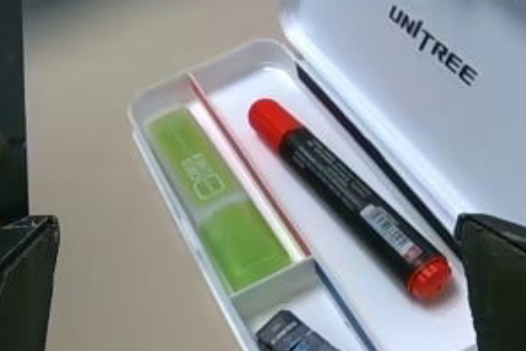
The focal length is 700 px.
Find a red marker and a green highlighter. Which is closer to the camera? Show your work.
Red marker: pixel (413, 261), depth: about 24.8 cm
Green highlighter: pixel (244, 249), depth: about 28.2 cm
Compare the depths: 24.8 < 28.2
Closer: red marker
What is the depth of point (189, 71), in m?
0.370
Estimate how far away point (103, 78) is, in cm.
40.3
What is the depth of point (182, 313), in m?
0.282
